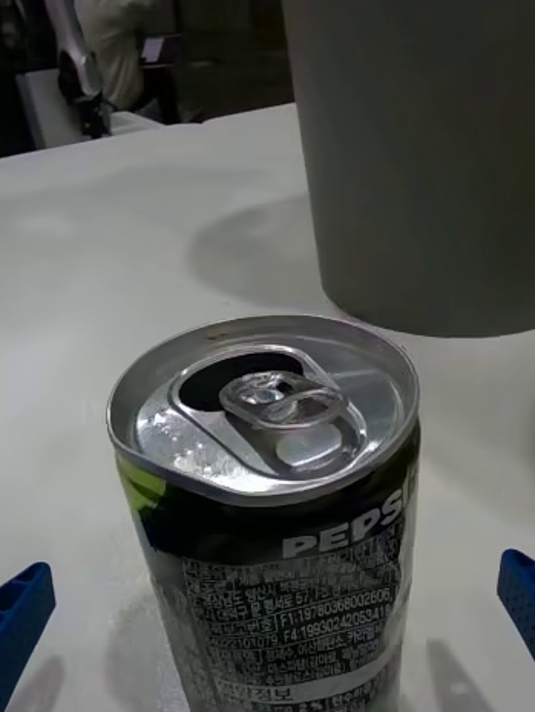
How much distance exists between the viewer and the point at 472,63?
0.787 ft

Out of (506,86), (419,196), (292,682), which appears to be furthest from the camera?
(419,196)

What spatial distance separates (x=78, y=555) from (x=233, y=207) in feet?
1.24

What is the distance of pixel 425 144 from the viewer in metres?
0.26

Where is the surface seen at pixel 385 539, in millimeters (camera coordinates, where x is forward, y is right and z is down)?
(93, 19, 29)

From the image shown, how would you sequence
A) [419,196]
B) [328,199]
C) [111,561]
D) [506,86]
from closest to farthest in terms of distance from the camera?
1. [111,561]
2. [506,86]
3. [419,196]
4. [328,199]

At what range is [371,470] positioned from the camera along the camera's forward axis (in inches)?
3.37

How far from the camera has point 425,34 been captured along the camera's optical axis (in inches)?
9.40

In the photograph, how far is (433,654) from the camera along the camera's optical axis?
0.534ft

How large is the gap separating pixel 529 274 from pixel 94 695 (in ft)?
0.85

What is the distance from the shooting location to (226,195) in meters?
0.56

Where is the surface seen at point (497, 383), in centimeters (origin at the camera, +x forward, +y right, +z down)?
(27.4, 10.5, 1.3)

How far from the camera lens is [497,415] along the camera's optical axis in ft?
0.83

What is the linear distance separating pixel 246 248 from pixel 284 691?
1.187 ft

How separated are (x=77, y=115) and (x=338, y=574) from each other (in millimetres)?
2428

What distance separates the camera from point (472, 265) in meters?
0.29

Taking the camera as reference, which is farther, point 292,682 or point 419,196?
point 419,196

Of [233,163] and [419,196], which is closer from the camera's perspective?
[419,196]

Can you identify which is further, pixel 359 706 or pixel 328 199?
pixel 328 199

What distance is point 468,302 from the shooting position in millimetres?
300

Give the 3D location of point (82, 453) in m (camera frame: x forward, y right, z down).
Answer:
(0.251, -0.078, 0.041)

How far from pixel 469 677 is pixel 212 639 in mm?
94
